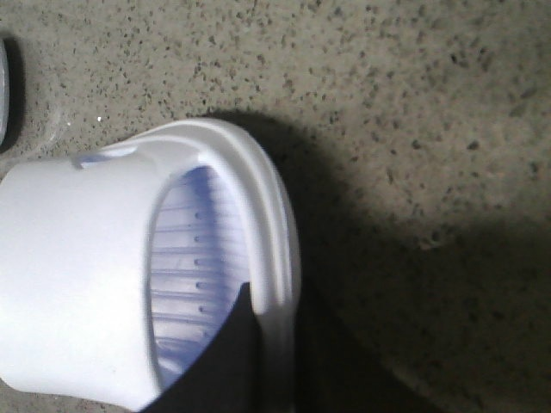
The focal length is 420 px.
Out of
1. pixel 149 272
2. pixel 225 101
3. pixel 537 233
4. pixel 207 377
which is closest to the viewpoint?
pixel 207 377

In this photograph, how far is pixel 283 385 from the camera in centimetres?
10.0

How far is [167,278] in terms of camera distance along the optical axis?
0.153m

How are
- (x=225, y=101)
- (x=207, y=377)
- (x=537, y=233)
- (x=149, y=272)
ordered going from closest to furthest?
(x=207, y=377), (x=537, y=233), (x=149, y=272), (x=225, y=101)

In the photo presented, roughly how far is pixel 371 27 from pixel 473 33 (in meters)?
0.028

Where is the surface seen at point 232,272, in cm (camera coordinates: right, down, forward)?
(-1.6, 2.6, 14.4)

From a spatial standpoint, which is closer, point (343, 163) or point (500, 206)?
point (500, 206)

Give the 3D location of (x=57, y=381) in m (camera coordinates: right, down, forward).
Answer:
(-0.071, 0.059, 0.137)

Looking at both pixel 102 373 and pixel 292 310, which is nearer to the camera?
pixel 292 310

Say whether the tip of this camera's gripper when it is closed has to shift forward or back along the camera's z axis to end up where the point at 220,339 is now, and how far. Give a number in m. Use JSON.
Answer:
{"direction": "back", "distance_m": 0.033}

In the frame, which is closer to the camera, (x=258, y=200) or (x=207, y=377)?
(x=207, y=377)

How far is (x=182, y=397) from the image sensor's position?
65 millimetres

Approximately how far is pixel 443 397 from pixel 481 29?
0.301ft

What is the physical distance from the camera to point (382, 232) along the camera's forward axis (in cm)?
11.8

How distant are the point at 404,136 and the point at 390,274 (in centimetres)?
3.8

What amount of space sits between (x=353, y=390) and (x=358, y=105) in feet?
0.262

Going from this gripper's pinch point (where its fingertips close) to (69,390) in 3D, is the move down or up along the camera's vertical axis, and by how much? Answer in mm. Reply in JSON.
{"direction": "down", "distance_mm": 31}

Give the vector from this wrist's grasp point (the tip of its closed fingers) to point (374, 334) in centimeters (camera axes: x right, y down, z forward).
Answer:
(2.7, 0.7, 0.4)

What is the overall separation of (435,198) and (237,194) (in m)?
0.051

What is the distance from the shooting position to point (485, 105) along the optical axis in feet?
0.328

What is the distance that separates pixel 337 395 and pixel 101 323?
85 millimetres

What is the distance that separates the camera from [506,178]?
9.8 cm

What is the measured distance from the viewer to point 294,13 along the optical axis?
0.133 meters

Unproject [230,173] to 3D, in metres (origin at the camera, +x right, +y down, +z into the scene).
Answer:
(-0.013, -0.006, 0.112)

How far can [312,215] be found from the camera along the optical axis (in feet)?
0.437

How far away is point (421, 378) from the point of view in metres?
0.113

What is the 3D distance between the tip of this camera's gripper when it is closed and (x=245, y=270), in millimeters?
26
